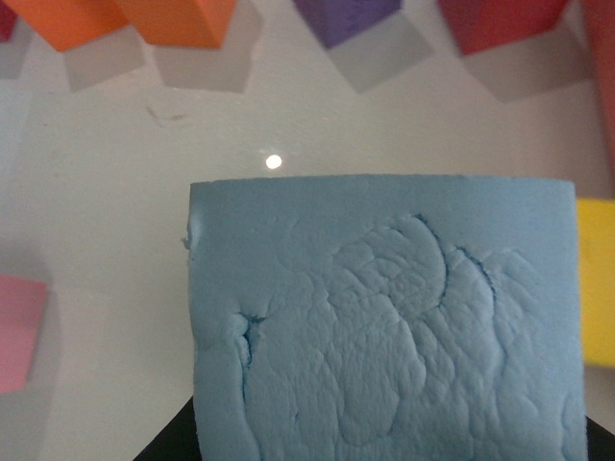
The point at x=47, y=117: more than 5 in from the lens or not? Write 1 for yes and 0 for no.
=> 1
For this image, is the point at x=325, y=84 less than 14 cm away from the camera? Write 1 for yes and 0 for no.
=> 0
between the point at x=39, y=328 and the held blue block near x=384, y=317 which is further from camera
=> the point at x=39, y=328
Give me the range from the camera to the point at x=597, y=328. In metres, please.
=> 0.135 m
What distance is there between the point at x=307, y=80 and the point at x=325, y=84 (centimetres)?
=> 1.3 cm
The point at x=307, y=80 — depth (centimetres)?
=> 26.0 cm
